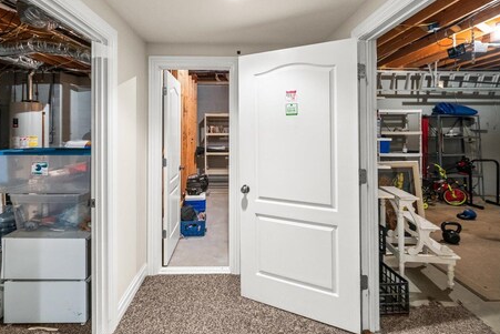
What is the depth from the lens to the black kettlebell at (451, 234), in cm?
345.5
